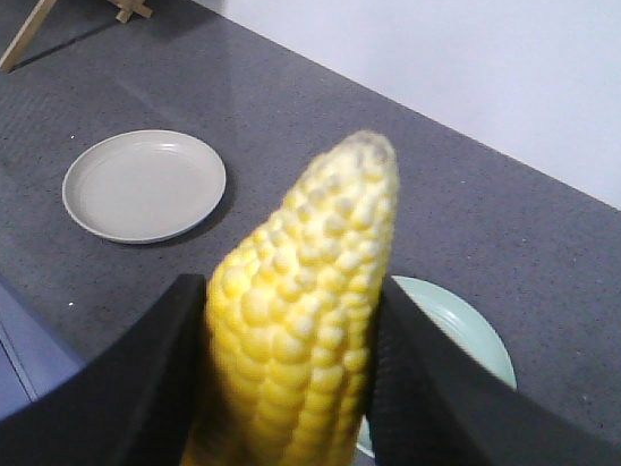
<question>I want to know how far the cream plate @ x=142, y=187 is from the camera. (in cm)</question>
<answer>73.7cm.</answer>
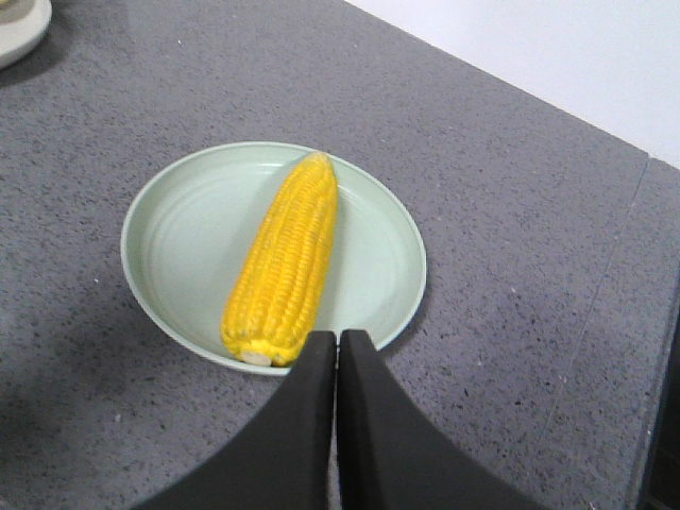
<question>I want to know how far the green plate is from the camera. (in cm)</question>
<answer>36.6cm.</answer>
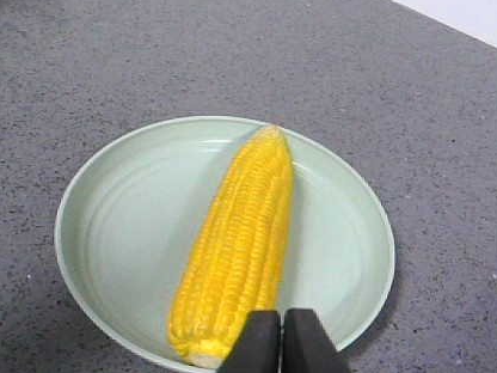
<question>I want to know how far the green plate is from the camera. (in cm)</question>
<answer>37.2cm.</answer>
